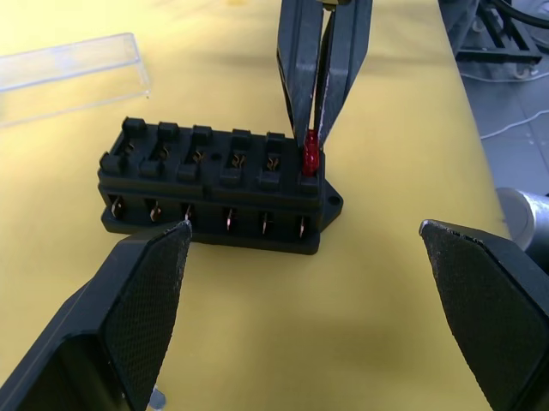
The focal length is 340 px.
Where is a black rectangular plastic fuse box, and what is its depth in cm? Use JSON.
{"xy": [215, 183], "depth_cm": 13.3}
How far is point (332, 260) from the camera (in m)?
0.143
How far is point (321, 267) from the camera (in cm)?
14.1
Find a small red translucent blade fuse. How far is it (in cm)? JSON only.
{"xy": [310, 154], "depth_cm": 13.2}
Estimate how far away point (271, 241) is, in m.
0.142
